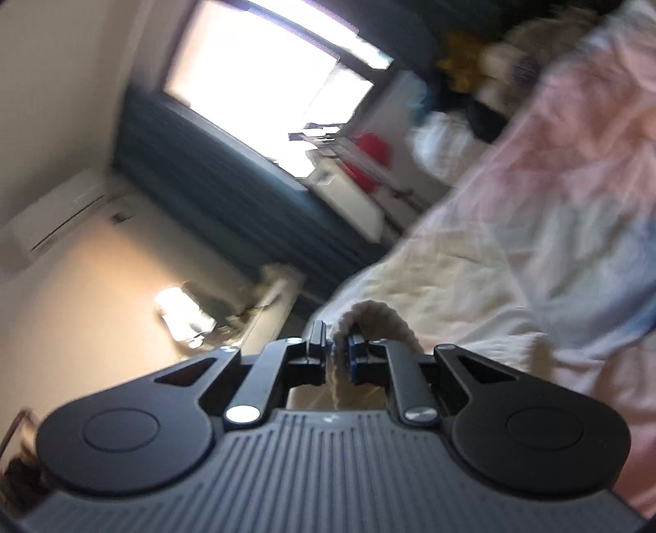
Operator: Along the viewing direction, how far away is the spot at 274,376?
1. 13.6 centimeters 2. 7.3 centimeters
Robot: 2
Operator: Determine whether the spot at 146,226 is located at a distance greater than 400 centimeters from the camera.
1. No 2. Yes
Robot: 1
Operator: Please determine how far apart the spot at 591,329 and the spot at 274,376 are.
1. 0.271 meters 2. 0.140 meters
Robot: 1
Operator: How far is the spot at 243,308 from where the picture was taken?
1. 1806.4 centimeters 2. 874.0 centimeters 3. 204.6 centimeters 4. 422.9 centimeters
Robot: 3
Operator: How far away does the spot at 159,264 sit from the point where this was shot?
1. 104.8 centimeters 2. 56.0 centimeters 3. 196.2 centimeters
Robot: 3
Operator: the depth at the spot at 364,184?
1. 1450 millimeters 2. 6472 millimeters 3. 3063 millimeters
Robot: 1
